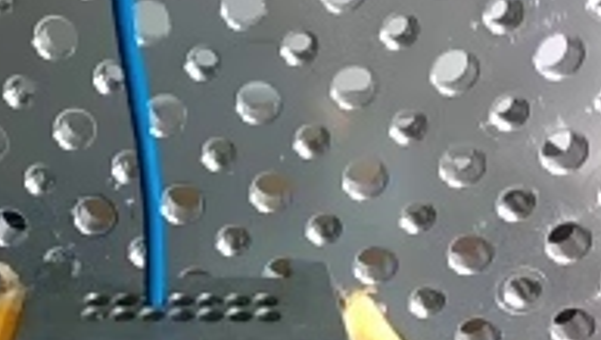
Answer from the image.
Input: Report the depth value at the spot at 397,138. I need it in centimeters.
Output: 20.2 cm.
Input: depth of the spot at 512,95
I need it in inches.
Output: 7.9 in.
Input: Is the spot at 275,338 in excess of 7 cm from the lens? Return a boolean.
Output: True
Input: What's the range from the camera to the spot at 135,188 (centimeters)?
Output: 20.3 cm.
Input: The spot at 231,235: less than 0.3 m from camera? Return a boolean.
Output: True
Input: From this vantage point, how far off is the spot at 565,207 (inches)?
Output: 8.2 in.
